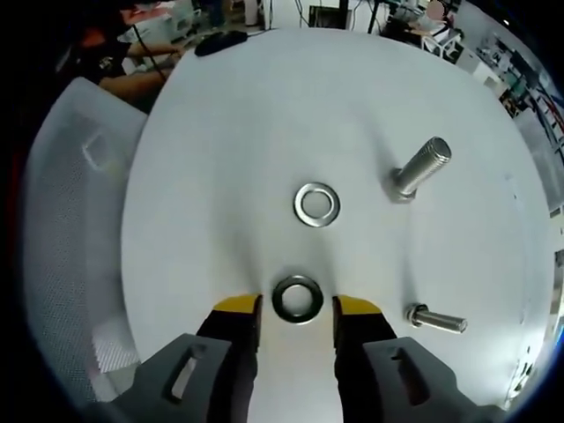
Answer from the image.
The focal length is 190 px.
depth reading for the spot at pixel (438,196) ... 0.14 m
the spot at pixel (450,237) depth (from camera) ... 0.13 m
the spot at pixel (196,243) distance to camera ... 0.13 m
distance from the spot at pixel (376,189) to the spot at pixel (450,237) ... 0.09 m
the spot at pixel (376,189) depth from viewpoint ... 0.14 m
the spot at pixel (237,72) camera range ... 0.20 m
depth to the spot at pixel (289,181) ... 0.15 m
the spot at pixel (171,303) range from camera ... 0.12 m
